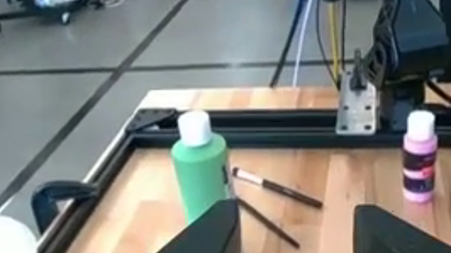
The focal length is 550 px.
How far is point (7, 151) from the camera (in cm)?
247.0
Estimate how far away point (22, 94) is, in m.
2.981
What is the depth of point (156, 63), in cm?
312.9
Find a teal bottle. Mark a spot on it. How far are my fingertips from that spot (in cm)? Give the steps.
Where the fingertips would meet: pixel (298, 225), depth ≈ 11.0 cm
Teal bottle: pixel (199, 151), depth ≈ 48.0 cm
Ahead = object depth − fingertip depth = 48.0 − 11.0 = 37.0 cm
Right of the fingertips ≈ -5.2 cm
Down from the fingertips ≈ 0.1 cm
Total distance = √(ahead² + right² + down²) = √(37.0² + (-5.2)² + 0.1²) = 37.4 cm
